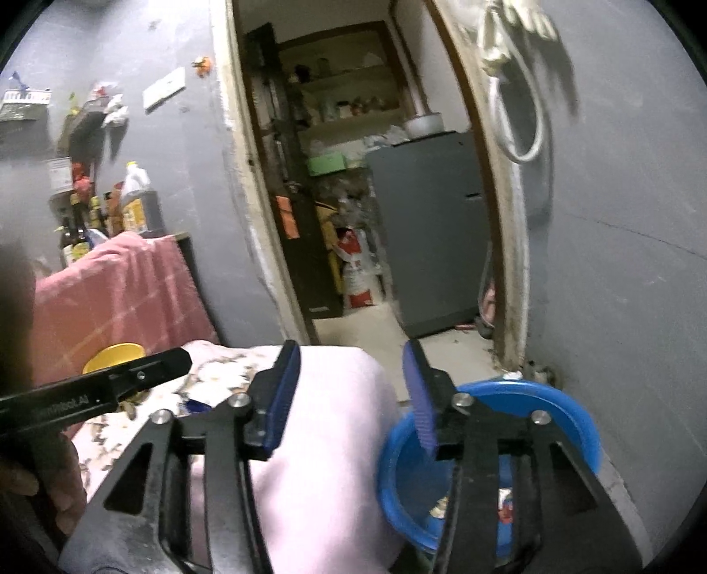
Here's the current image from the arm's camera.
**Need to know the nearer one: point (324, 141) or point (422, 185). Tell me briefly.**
Looks like point (422, 185).

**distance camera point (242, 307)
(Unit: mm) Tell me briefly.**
Somewhere near 763 mm.

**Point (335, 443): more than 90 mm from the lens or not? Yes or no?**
Yes

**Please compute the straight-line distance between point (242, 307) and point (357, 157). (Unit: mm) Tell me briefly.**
Straight line: 1469 mm.

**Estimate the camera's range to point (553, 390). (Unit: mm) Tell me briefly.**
Point (553, 390) sits about 268 mm away.

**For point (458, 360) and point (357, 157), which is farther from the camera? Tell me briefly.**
That would be point (357, 157).

